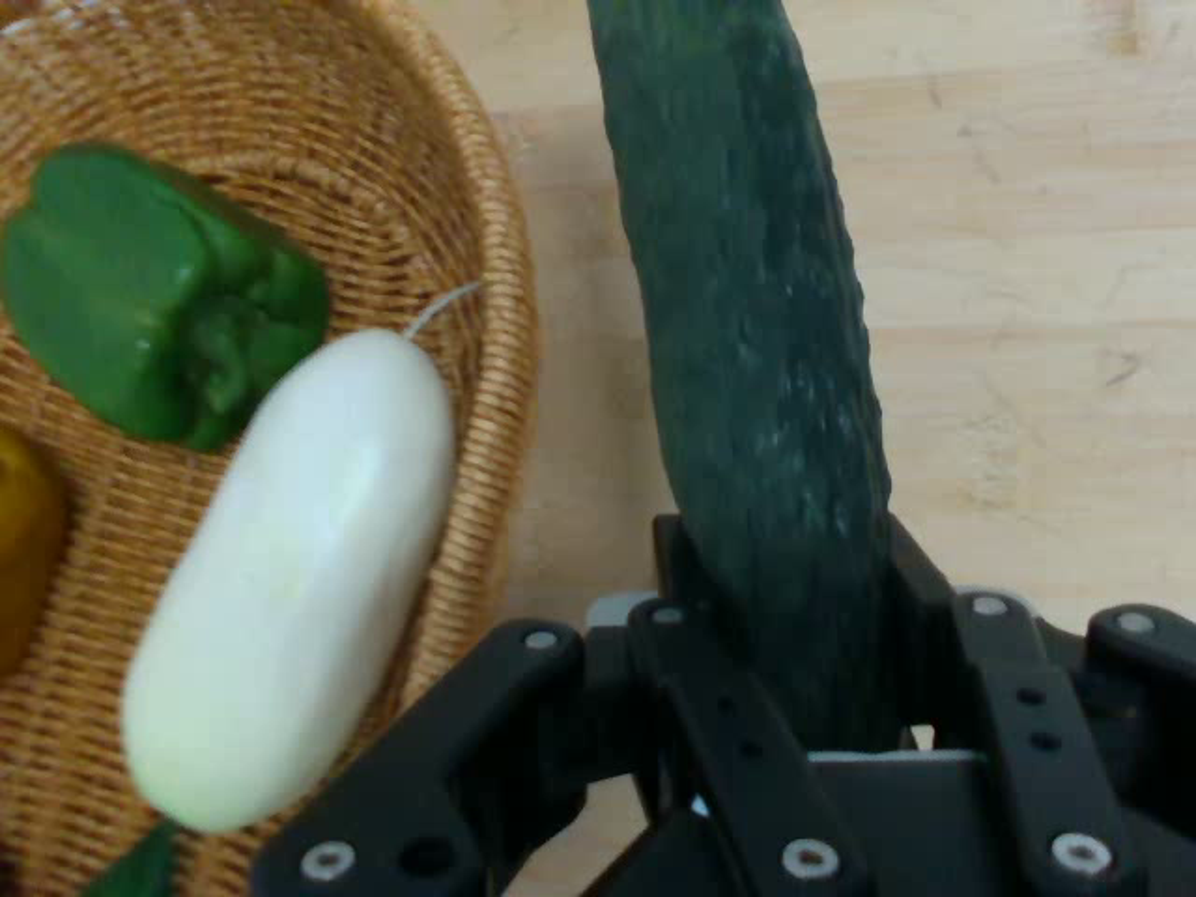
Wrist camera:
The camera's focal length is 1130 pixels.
### If the photo were rotated 180 degrees, which side would the green pepper at (161, 288) end up on, right or left?
Right.

### If you ran a tape measure from the lens to each object, which of the cucumber or the green pepper at (161, 288) would give the larger reading?
The green pepper.

### If a depth cutoff kept only the closer of the cucumber and the green pepper at (161, 288), would the cucumber be kept?
Yes.

### In a mirror-image copy of this picture, where would the green pepper at (161, 288) be relative to the cucumber: left or right?
Right.

